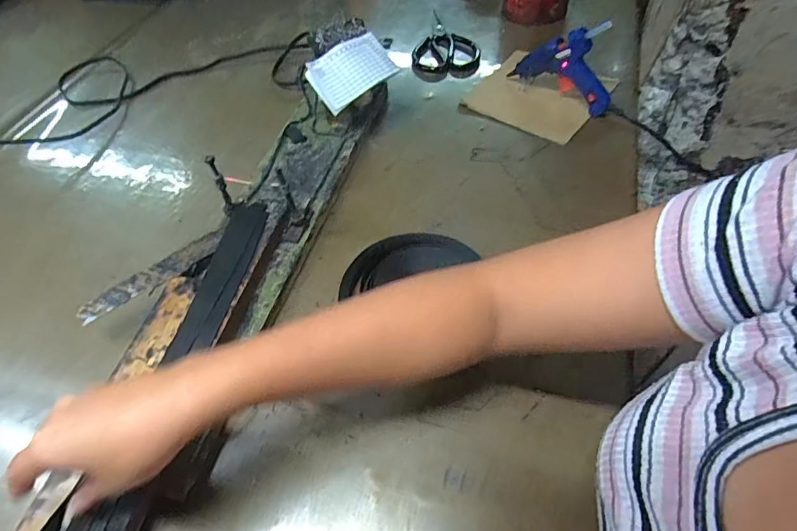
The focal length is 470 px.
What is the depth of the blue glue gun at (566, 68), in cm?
58.7
